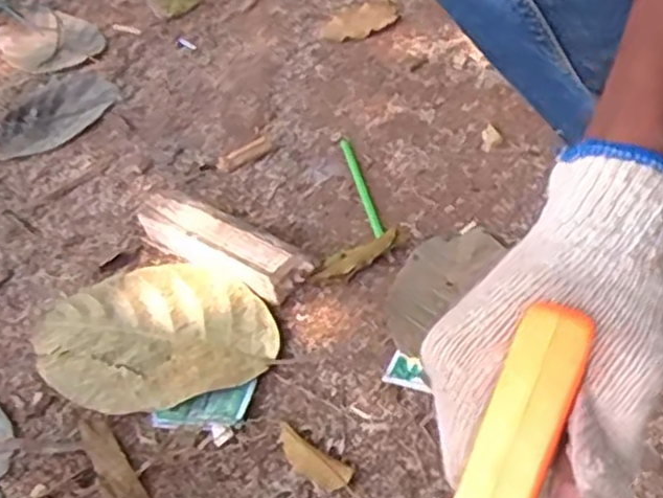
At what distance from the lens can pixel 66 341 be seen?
0.64 metres

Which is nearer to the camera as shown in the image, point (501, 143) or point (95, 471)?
point (95, 471)

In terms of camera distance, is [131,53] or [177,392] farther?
[131,53]

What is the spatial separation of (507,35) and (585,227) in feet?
0.77

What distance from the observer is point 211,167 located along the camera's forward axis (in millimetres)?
797

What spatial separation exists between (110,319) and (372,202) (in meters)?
0.25

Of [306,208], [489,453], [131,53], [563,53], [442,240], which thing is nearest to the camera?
[489,453]

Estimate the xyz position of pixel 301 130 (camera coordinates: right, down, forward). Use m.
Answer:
(-0.030, -0.123, 0.827)

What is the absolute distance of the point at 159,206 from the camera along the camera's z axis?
70.2 cm

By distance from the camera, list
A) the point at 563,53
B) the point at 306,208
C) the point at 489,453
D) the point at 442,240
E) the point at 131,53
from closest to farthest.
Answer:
1. the point at 489,453
2. the point at 563,53
3. the point at 442,240
4. the point at 306,208
5. the point at 131,53

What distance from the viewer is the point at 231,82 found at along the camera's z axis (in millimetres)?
913

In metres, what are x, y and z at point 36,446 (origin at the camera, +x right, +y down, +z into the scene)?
(-0.212, 0.142, 0.574)

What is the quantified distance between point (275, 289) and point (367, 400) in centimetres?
13.0

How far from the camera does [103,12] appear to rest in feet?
3.42

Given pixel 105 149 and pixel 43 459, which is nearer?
pixel 43 459

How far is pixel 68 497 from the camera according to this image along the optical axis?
539 mm

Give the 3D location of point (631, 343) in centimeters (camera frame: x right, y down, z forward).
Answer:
(9.8, 3.1, 24.8)

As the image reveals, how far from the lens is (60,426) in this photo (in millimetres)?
588

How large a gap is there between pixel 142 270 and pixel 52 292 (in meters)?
0.08

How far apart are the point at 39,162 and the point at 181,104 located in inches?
6.42

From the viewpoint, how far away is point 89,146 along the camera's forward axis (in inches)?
33.00

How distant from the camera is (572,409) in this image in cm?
24.2

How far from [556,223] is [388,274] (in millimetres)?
367
